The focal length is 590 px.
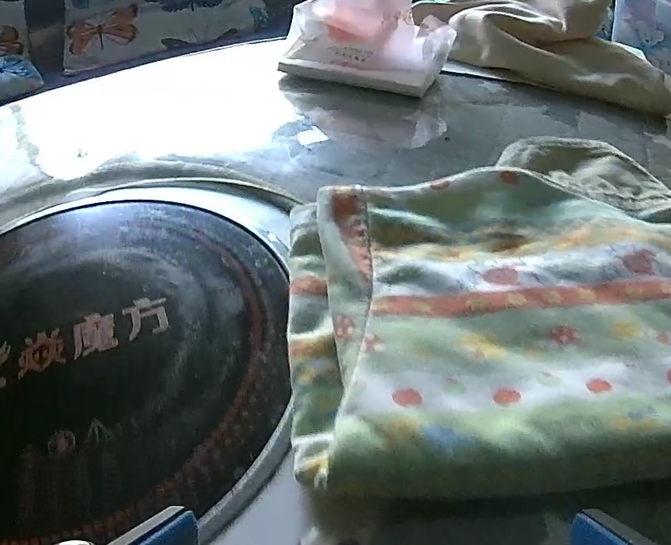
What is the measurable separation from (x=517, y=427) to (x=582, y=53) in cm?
43.7

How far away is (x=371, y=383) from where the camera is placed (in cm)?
19.2

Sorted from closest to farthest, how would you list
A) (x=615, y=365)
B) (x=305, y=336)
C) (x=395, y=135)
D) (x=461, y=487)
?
(x=461, y=487) < (x=615, y=365) < (x=305, y=336) < (x=395, y=135)

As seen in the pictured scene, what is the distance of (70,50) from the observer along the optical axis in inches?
58.45

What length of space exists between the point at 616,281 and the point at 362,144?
19.4cm

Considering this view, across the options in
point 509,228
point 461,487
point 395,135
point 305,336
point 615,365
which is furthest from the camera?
point 395,135

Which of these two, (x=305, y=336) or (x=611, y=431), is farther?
(x=305, y=336)

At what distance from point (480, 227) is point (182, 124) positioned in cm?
23.8

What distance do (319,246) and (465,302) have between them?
79 millimetres

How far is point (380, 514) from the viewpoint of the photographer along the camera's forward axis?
17.6 centimetres

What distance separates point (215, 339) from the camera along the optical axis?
24.4cm

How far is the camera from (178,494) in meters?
0.188

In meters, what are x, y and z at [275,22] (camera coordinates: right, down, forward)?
(-0.200, -0.798, 1.724)

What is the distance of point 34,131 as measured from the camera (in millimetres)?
412

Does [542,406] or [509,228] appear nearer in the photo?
[542,406]

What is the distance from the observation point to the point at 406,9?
400 mm

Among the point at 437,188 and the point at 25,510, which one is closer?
the point at 25,510

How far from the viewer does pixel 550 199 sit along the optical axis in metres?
0.279

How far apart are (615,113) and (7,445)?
0.483 m

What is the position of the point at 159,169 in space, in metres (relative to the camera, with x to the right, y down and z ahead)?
(-0.110, -0.067, 0.351)

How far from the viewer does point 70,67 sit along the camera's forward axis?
148.8 centimetres

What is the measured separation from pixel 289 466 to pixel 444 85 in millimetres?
356

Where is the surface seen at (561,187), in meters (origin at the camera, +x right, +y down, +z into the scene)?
(0.116, -0.047, 0.286)
